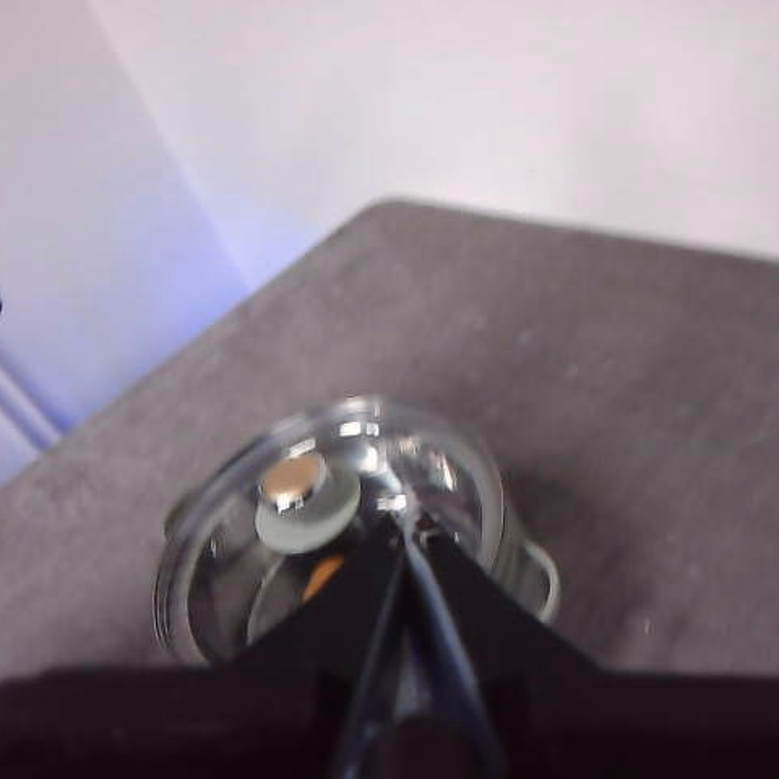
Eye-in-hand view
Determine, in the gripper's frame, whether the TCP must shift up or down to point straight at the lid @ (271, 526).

Go down.

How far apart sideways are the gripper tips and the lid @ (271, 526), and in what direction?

Estimate: 8.3 cm left.

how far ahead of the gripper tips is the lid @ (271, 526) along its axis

Still 26.9 cm.

